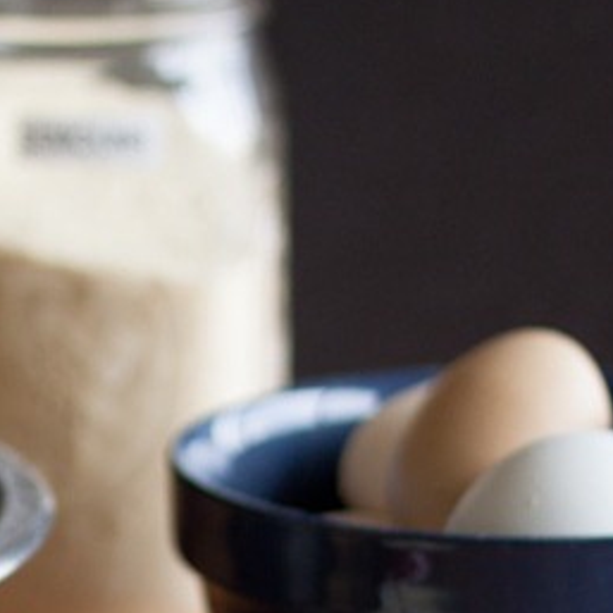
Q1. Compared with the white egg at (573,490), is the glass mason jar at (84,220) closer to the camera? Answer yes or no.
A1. No

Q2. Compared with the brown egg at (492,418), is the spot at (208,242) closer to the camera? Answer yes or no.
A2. No

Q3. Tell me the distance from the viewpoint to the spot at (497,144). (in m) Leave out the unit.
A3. 1.216

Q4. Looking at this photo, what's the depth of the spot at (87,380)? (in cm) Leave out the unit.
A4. 105.9

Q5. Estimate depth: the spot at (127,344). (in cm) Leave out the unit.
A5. 105.9

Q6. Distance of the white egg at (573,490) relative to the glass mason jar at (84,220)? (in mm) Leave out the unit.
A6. 203

